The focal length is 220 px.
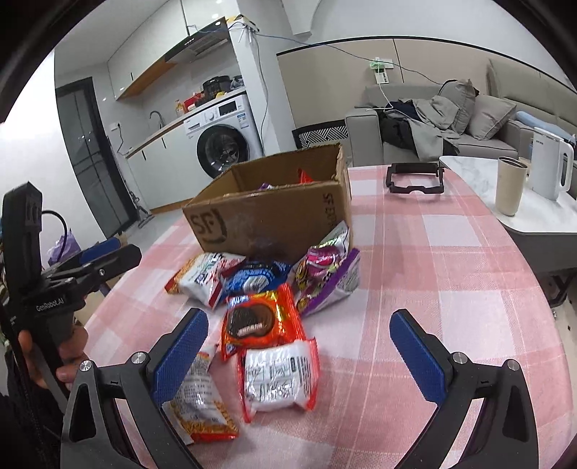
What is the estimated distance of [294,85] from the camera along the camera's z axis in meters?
1.587

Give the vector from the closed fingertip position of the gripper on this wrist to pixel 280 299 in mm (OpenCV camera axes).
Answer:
(-18, 8, 69)

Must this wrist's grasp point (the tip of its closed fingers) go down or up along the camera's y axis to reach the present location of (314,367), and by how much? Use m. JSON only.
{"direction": "down", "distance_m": 0.050}

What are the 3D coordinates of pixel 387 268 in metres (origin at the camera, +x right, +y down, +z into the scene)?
(0.097, 0.020, 0.230)

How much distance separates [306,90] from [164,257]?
1905mm

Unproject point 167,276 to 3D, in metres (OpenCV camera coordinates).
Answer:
(-0.223, 0.045, 0.324)

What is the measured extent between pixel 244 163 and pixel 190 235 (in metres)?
0.196

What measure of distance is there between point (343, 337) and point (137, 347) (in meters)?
0.254

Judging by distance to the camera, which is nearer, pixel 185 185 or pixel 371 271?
pixel 371 271

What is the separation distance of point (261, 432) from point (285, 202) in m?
0.203

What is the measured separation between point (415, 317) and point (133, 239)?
2608 millimetres

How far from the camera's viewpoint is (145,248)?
1645 mm

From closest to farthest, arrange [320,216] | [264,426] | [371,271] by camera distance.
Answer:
[264,426]
[320,216]
[371,271]

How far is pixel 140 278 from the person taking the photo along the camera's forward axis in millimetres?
345

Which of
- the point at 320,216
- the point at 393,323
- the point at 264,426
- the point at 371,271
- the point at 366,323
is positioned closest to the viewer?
the point at 393,323

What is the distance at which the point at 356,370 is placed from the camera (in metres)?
0.151

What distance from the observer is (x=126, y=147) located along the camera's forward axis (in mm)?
1836

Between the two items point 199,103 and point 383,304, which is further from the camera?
point 199,103

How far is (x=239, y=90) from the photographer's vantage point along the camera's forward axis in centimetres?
125.6

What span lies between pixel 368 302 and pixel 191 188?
2203 mm

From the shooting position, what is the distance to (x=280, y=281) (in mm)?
230

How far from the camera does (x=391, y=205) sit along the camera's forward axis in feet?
1.095

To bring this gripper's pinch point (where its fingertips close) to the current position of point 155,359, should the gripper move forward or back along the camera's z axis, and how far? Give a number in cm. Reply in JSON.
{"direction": "back", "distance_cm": 6.6}

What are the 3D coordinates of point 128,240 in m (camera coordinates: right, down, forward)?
(-1.942, -0.116, 1.973)

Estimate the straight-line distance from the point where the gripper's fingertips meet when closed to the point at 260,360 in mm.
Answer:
61

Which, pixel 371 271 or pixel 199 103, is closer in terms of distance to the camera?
pixel 371 271

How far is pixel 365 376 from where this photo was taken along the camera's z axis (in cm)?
14.6
